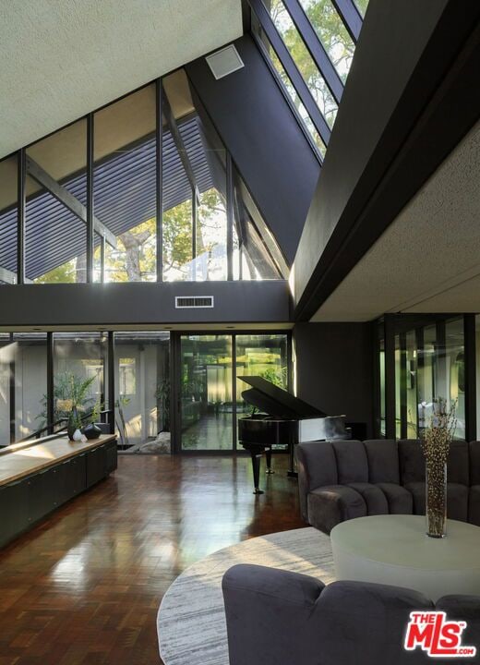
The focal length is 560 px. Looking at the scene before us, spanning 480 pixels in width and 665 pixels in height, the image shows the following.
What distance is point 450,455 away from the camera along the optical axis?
5.99m

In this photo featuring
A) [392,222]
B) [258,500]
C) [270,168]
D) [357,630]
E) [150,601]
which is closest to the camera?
[357,630]

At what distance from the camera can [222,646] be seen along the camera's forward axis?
333 cm

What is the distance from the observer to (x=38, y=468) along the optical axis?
6.12m

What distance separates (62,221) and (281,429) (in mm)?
5676

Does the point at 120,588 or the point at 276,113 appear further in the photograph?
the point at 276,113

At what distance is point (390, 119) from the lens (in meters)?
2.00

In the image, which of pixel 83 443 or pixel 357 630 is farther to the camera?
pixel 83 443

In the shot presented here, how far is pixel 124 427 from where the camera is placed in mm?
11398

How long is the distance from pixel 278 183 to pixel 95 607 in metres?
7.52

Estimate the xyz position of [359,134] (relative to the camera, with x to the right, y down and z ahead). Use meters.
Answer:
(0.56, -0.92, 2.60)

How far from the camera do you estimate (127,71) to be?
9.30 meters

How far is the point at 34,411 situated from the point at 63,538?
641 centimetres

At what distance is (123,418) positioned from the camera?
37.4ft

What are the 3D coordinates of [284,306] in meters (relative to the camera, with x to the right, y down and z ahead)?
(0.77, -0.45, 9.60)

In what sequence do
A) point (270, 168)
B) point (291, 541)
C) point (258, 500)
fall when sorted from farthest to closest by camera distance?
1. point (270, 168)
2. point (258, 500)
3. point (291, 541)

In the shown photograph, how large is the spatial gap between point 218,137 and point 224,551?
7.53 m

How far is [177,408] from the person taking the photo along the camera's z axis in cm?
1110

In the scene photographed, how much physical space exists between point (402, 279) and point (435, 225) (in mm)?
1930

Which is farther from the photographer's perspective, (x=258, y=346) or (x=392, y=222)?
(x=258, y=346)

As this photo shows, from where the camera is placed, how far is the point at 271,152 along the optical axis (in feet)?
32.2

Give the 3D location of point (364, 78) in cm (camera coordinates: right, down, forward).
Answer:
(56, -114, 250)

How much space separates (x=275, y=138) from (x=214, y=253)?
228cm
